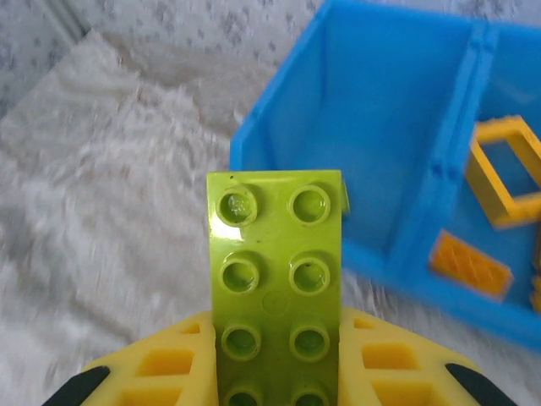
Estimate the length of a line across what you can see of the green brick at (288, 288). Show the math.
Physical size ≈ 3.1 cm
Opposite edges: (211, 288), (340, 288)
Size in the image = 340 - 211 = 129 px
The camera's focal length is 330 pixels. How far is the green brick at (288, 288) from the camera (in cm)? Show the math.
Distance = focal length * physical size / size in the image = 330 * 3.1 / 129 = 7.9 cm
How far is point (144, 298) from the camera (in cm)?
32.0
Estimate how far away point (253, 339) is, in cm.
8.0
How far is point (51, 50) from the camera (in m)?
0.56
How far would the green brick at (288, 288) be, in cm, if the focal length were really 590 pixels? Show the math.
Distance = focal length * physical size / size in the image = 590 * 3.1 / 129 = 14.2 cm
